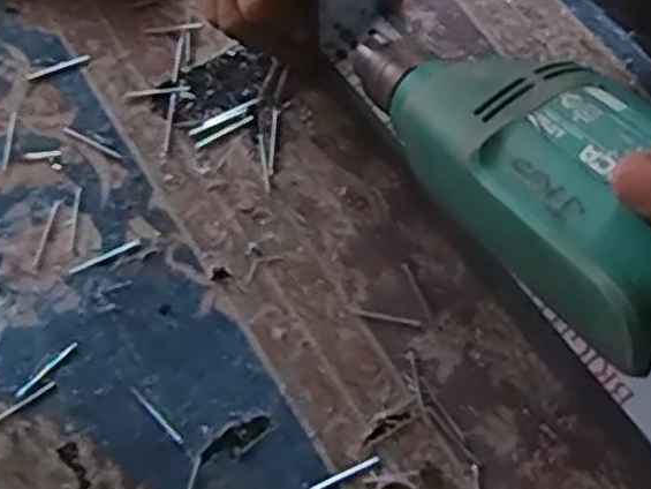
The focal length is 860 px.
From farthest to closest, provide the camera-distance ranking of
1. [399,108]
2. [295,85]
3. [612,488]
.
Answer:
1. [295,85]
2. [612,488]
3. [399,108]

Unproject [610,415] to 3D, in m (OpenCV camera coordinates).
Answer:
(0.137, 0.082, 0.418)

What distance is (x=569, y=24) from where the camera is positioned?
487 mm

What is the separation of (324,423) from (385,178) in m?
0.131

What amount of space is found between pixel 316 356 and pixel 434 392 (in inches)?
2.36

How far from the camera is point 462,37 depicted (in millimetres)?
486

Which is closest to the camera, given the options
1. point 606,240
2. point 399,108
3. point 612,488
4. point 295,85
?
point 606,240

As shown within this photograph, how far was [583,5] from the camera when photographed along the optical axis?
1.612 feet

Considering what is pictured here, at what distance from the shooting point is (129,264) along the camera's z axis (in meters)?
0.443

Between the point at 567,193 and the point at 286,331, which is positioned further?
the point at 286,331

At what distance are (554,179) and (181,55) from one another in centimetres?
25.8

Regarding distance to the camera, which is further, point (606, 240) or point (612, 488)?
point (612, 488)

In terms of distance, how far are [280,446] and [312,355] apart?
0.045 metres

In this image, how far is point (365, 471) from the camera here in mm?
411

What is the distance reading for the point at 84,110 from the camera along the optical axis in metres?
0.471

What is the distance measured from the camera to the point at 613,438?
16.32 inches

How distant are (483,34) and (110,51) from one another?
213mm

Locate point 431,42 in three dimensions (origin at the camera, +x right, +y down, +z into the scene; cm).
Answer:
(6.1, -11.7, 48.9)

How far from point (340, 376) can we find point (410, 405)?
0.036 m

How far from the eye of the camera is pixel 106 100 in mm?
473

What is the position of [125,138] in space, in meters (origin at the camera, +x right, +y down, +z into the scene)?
(-0.108, -0.058, 0.466)

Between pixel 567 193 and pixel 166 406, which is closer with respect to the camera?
pixel 567 193

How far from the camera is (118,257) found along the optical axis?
44.4 centimetres
